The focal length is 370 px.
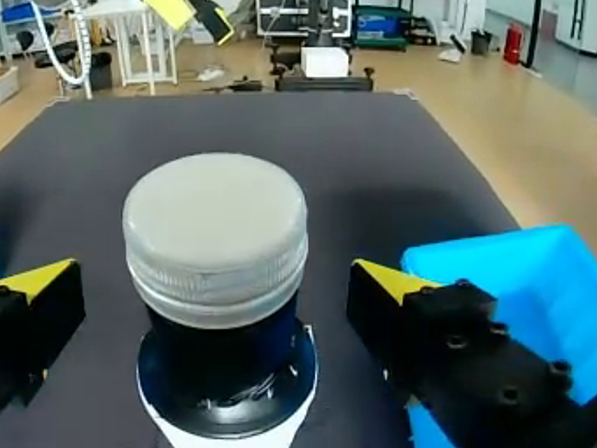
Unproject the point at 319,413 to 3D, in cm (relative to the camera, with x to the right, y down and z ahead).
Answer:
(1.9, 12.9, 22.6)

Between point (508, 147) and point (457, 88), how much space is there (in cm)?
97.2

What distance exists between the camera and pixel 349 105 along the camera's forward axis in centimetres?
58.9

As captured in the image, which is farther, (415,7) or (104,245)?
(415,7)

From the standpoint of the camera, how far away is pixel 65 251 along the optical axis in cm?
30.9

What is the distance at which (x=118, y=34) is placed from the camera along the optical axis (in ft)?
7.549

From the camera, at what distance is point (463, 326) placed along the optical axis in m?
0.074

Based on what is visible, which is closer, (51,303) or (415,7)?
(51,303)

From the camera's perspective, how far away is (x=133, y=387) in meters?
0.224

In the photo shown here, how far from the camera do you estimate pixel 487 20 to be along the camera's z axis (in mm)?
4096

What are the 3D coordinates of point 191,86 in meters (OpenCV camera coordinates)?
(-0.811, -1.046, 2.614)

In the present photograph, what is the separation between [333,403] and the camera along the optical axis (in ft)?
0.763

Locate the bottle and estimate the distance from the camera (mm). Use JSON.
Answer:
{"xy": [219, 333], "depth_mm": 79}

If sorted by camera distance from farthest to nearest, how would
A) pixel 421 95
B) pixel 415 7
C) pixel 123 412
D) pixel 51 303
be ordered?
1. pixel 415 7
2. pixel 421 95
3. pixel 123 412
4. pixel 51 303

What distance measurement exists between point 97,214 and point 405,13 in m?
4.271

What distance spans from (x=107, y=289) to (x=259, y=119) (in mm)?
347

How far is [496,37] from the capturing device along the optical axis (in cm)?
395.0

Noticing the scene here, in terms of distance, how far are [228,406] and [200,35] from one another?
13.598 ft
